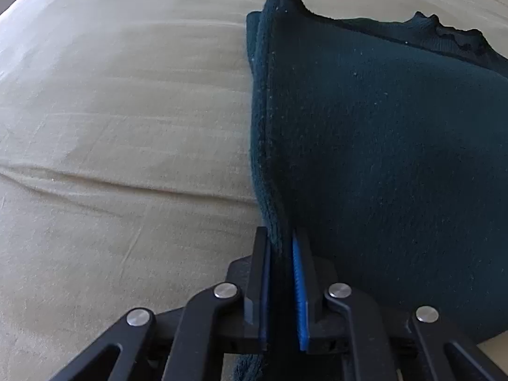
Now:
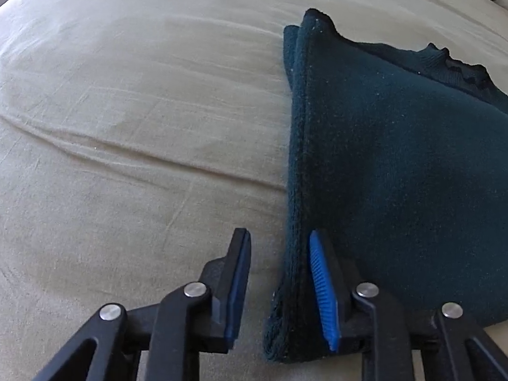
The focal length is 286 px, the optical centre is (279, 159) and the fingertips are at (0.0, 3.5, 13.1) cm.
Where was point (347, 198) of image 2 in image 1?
[325, 207]
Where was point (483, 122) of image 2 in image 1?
[486, 93]
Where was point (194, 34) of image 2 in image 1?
[152, 40]
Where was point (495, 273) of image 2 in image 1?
out of view
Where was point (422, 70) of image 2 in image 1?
[409, 40]
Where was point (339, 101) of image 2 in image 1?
[307, 90]
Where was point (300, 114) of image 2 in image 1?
[260, 111]
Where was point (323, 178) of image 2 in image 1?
[289, 186]
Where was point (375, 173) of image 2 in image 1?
[358, 171]
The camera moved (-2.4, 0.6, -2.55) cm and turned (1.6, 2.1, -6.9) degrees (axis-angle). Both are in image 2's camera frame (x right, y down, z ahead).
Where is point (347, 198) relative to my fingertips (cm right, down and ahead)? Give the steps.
In image 1: (325, 207)
Lens distortion: small
Without the rotation = (325, 207) rotated by (-1.6, -2.1, 6.9) degrees = (308, 220)
Parallax in x = 308 - 347 = -39 px
Pixels from centre = 308 - 279 = 29 px
Depth = (focal length · move right - pixels from centre · move ahead) / parallax = (286 · (-2.4) - 29 · (-2.55)) / (-39) = (-686.4 - (-73.95)) / (-39) = -612.45 / (-39) = 15.7 cm
Right of the camera ≈ 3.9 cm
Down from the camera ≈ 2.2 cm
Offset = (right, down, depth) - fingertips = (3.9, 2.2, 15.7) - (0.0, 3.5, 13.1) = (3.9, -1.3, 2.6) cm
Is that point where the fingertips would close? no
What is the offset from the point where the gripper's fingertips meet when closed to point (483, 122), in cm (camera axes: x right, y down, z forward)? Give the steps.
In image 1: (486, 93)
Lens distortion: too large to triangulate
Depth ≈ 21.6 cm
Right of the camera ≈ 19.2 cm
Down from the camera ≈ -3.5 cm
Offset = (right, down, depth) - fingertips = (19.2, -3.5, 21.6) - (0.0, 3.5, 13.1) = (19.2, -7.0, 8.5) cm
Is that point where the fingertips would close? no
